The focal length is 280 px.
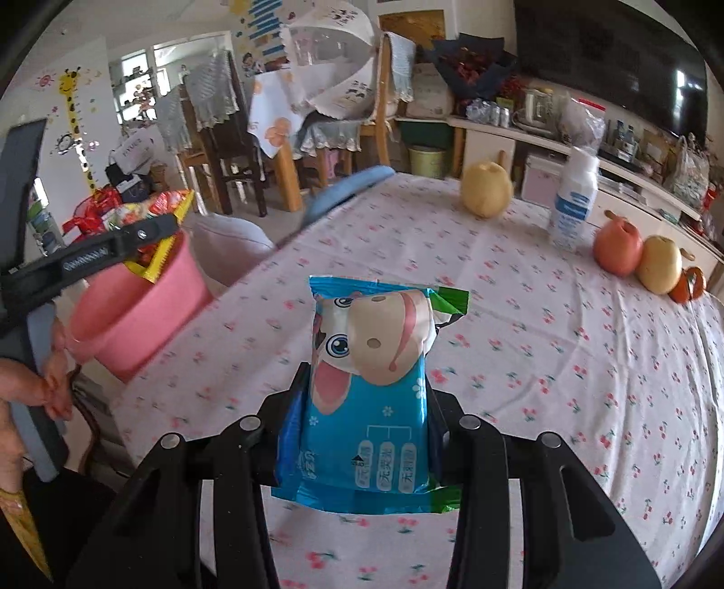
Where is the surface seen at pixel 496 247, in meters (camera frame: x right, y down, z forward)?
(0.161, -0.065, 0.310)

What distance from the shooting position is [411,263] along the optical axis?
11.65 inches

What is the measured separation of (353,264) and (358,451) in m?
0.237

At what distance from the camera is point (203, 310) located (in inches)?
10.58

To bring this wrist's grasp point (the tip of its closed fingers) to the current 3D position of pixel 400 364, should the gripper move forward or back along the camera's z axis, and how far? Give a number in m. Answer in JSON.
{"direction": "back", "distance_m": 0.036}

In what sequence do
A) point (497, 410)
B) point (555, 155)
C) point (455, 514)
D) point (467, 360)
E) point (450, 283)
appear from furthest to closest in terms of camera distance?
point (555, 155), point (450, 283), point (467, 360), point (497, 410), point (455, 514)

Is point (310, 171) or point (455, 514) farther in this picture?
point (310, 171)

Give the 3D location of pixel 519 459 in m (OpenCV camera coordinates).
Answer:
(0.045, 0.046, 0.062)

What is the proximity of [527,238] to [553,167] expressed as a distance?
40.41 inches

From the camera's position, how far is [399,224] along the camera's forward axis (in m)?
0.356

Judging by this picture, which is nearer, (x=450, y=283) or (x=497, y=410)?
(x=497, y=410)

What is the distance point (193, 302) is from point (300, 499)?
27.5cm

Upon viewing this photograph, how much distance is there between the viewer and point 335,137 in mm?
1280

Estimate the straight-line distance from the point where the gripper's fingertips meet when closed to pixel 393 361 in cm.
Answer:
3.9

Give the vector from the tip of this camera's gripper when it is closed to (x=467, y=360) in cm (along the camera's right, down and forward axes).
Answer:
(7.9, 1.1, 7.5)

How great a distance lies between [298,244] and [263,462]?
12.01 inches

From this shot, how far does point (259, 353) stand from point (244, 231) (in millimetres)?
219

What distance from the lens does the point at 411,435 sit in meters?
0.080

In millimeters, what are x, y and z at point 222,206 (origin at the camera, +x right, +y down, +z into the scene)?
(-885, -585, 1510)

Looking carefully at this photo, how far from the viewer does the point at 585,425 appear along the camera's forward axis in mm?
146

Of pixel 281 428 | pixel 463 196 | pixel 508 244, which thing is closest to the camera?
pixel 281 428

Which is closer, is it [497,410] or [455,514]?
[455,514]

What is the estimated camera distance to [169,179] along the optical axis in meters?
2.582

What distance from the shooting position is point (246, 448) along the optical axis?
2.45 inches

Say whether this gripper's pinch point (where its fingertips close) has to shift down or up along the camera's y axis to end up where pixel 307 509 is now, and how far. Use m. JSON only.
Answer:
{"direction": "down", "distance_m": 0.092}

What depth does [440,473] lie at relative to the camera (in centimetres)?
6.4

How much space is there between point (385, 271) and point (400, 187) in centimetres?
22.9
